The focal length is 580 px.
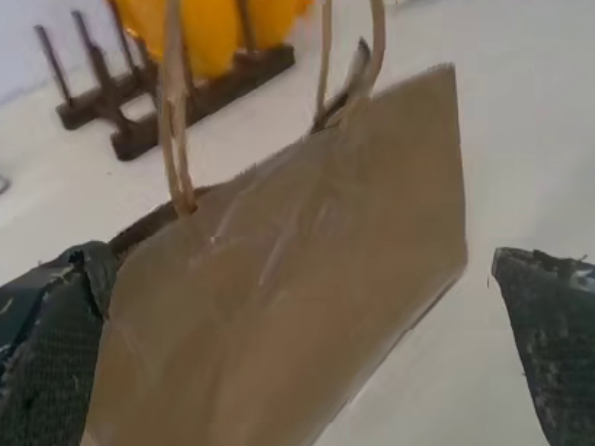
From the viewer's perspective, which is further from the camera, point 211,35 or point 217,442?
point 211,35

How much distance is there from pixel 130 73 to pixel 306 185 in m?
0.407

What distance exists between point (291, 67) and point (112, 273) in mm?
485

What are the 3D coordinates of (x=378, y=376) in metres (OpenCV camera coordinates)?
(0.038, 0.073, 0.276)

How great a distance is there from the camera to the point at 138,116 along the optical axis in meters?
0.525

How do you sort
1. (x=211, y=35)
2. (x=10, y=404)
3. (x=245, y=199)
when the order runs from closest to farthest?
(x=10, y=404), (x=245, y=199), (x=211, y=35)

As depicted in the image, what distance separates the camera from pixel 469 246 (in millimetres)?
333

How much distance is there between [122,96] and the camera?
0.542 m

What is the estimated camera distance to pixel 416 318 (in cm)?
29.7

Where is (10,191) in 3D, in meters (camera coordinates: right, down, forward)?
(-0.234, -0.026, 0.453)

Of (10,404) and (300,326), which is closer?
(10,404)

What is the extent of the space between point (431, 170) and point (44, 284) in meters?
0.221

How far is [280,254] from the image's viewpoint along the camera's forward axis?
21.3cm

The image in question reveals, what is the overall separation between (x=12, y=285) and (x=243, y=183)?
0.121 m

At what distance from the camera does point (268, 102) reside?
0.509m

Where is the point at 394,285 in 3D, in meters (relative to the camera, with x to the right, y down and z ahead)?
(0.045, 0.029, 0.274)

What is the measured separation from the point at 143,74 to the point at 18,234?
22.4 cm

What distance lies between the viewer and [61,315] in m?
0.077

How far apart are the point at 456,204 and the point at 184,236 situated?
165 mm

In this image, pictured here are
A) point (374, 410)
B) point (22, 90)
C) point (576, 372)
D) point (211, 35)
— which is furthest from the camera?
point (22, 90)

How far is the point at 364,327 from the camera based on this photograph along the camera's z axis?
0.866 feet

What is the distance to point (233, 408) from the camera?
0.211m

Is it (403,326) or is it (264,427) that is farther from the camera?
(403,326)
